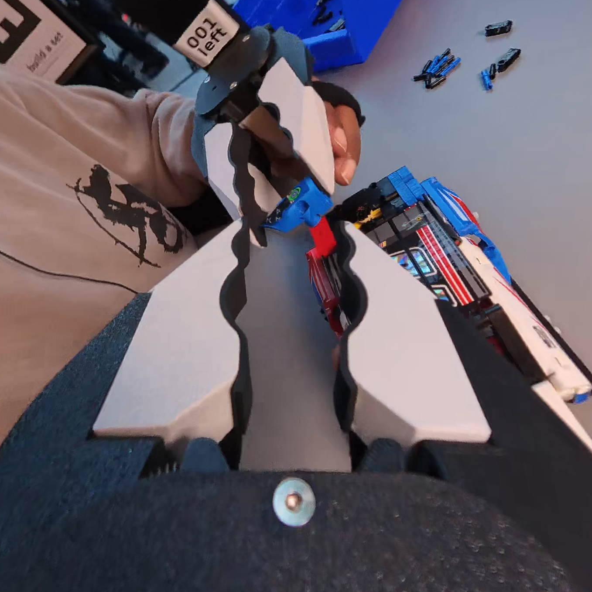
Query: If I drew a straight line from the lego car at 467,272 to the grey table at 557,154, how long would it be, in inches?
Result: roughly 6.1 in
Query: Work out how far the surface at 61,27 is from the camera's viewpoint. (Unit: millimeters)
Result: roughly 582 mm
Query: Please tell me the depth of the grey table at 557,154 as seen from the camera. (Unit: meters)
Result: roughly 0.246 m
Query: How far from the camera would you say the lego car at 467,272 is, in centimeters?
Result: roughly 17.8 cm
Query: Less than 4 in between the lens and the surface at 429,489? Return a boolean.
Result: true
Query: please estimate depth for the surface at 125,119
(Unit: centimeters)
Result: roughly 39.8 cm
